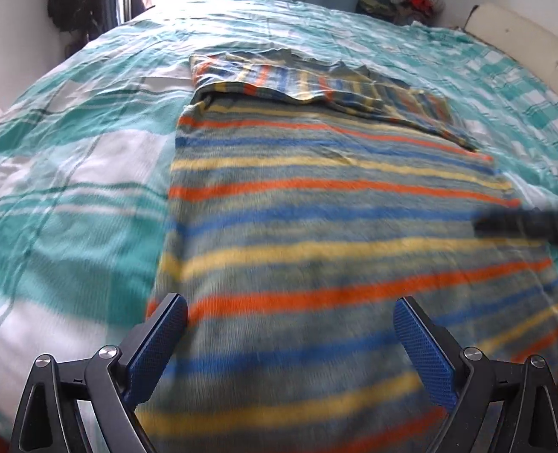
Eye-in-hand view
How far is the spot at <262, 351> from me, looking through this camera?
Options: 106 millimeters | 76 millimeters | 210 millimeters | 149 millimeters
106 millimeters

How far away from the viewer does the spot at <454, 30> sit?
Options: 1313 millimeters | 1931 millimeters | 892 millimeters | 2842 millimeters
892 millimeters

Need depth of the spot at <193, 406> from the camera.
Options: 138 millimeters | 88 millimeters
88 millimeters

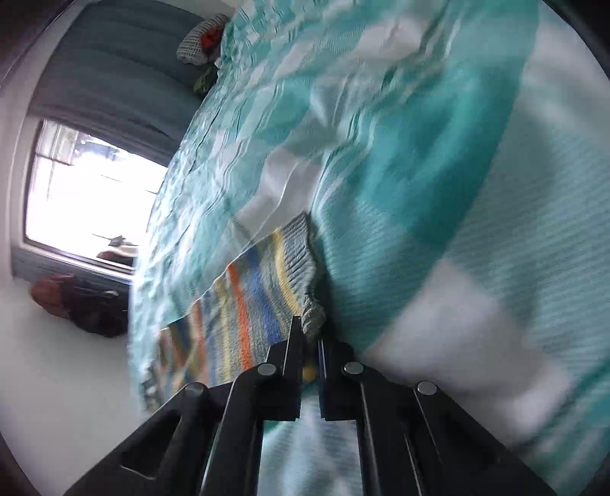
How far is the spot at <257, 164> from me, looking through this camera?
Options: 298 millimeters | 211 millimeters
211 millimeters

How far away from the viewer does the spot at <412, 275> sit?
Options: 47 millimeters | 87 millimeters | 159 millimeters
87 millimeters

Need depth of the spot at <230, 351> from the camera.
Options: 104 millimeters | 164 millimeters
164 millimeters

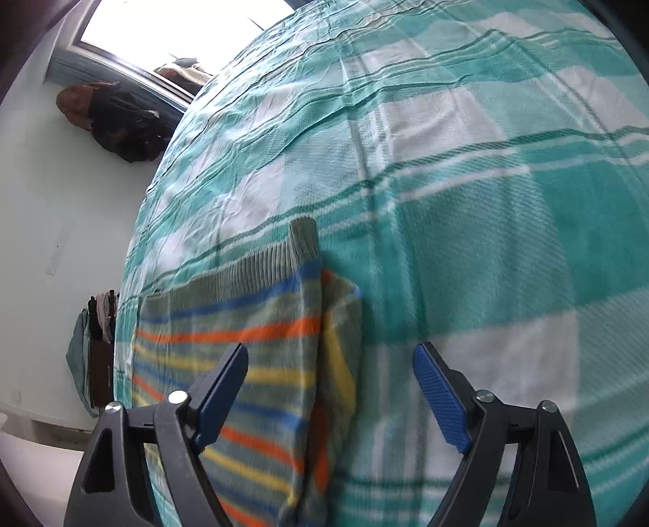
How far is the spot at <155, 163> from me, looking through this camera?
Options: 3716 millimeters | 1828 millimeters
1828 millimeters

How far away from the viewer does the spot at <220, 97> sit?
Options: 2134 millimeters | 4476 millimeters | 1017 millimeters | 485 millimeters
485 millimeters

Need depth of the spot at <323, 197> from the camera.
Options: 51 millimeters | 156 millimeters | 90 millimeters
156 millimeters

